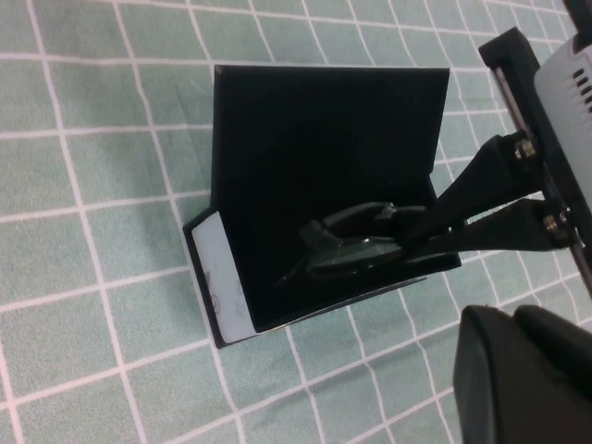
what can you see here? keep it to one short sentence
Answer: there's an open black box with a shiny translucent object in it, a pale grid-patterned surface, and a black and grey gripper.
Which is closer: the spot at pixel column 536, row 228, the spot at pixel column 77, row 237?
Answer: The spot at pixel column 536, row 228.
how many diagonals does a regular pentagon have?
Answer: five diagonals
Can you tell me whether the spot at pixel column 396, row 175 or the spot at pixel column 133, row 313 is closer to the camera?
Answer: The spot at pixel column 133, row 313.
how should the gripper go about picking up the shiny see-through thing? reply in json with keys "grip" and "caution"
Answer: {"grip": "close the fingers gently around it and lift straight up", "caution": "it looks smooth and may be fragile, so don't squeeze hard"}
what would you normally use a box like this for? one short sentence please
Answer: it's normally used for storing or protecting small items.
